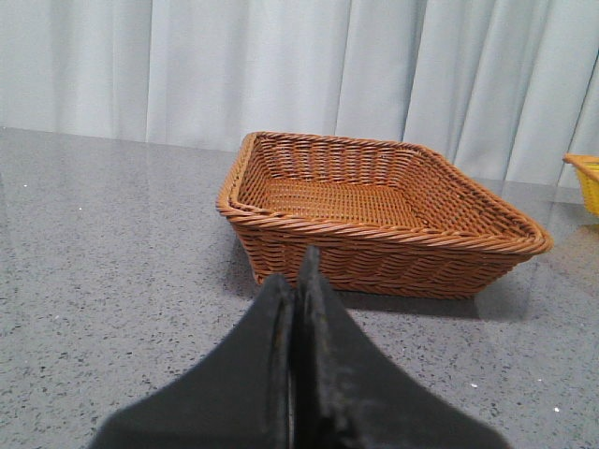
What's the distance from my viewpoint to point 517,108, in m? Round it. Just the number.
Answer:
0.78
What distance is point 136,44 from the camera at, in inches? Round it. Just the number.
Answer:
28
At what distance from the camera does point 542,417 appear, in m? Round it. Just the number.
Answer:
0.24
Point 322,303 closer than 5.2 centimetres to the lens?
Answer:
no
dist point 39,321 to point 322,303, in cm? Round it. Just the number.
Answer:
25
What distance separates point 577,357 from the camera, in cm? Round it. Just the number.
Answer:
30
